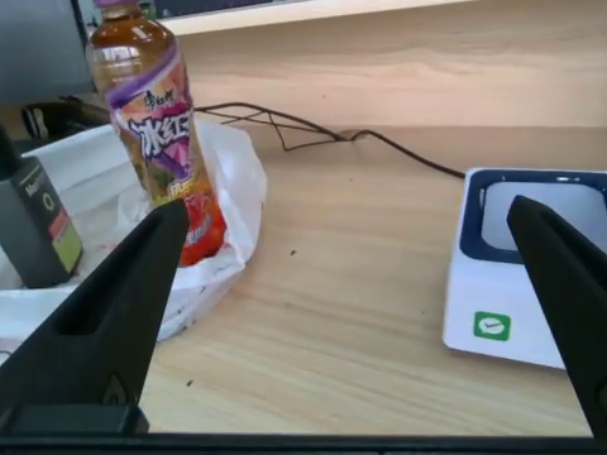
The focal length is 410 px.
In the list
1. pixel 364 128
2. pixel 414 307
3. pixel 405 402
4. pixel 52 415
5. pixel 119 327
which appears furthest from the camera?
pixel 364 128

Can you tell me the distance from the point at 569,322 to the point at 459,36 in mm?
511

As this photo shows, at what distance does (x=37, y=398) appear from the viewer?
0.064 metres

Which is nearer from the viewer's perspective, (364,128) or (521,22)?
(521,22)

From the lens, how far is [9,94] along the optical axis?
648 millimetres

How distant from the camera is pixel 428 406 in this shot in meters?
0.223

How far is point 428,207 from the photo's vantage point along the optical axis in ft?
1.294

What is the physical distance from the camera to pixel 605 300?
79 millimetres

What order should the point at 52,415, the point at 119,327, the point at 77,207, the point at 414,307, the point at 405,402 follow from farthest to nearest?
1. the point at 77,207
2. the point at 414,307
3. the point at 405,402
4. the point at 119,327
5. the point at 52,415

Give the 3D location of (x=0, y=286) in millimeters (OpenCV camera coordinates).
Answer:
(-276, 54, 385)

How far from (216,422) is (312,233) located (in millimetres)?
196

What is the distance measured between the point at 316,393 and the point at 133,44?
26.2 cm

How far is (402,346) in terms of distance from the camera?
260 millimetres

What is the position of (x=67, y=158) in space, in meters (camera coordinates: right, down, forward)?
(-0.251, -0.074, 0.446)

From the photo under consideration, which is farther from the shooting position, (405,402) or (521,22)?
(521,22)

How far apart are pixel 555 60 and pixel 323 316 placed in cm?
43.0

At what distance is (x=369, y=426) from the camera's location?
220mm

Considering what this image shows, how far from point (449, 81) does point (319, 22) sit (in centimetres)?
19.8

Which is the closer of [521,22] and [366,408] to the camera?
[366,408]

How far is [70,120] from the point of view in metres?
0.820

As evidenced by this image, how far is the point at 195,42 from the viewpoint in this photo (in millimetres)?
661

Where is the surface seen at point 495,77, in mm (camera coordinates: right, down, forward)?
(245, -192, 513)

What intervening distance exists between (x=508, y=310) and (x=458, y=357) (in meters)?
0.047
